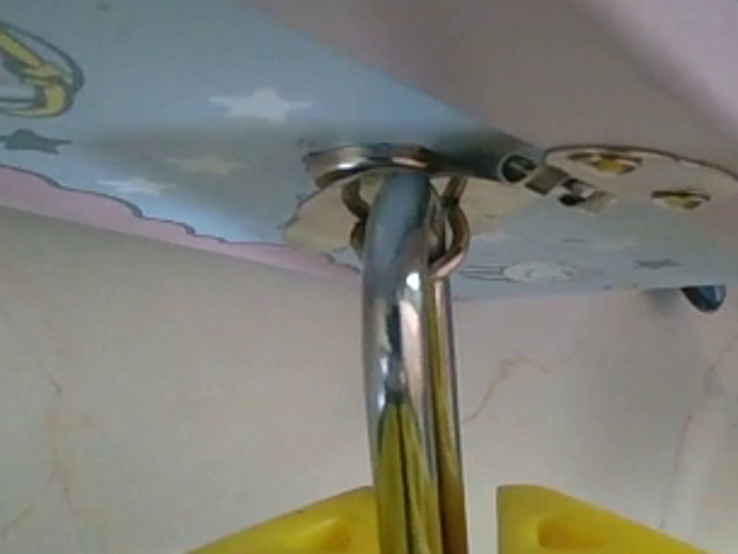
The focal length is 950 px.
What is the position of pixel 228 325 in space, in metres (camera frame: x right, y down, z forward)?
(-0.020, 0.007, 0.137)

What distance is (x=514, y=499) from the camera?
8.8cm

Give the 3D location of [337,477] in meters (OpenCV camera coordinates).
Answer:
(-0.005, 0.032, 0.157)

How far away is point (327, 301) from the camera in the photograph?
0.154m

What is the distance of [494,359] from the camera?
7.79 inches

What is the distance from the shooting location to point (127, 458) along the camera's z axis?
0.123 metres

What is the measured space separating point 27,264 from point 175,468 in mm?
35

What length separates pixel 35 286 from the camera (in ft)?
0.368

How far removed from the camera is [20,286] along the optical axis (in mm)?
111

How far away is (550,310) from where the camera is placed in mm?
219

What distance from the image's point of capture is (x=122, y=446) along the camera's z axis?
12.2cm

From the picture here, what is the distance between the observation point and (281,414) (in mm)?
146

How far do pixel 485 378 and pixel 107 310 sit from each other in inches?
3.69

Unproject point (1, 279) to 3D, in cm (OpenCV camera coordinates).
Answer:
(-4.1, 0.0, 10.9)
